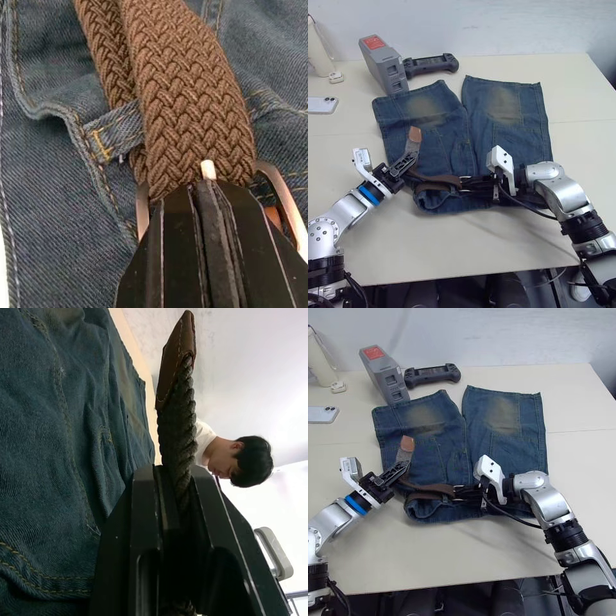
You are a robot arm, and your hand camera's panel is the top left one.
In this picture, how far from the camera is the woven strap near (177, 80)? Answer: Roughly 0.105 metres
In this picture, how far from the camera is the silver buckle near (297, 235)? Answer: Roughly 0.081 metres
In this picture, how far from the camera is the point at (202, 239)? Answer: Roughly 0.067 metres
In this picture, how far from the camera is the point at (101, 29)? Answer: Roughly 0.142 metres
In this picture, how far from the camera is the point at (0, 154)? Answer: Roughly 0.138 metres
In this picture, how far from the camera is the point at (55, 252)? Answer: Roughly 0.108 metres
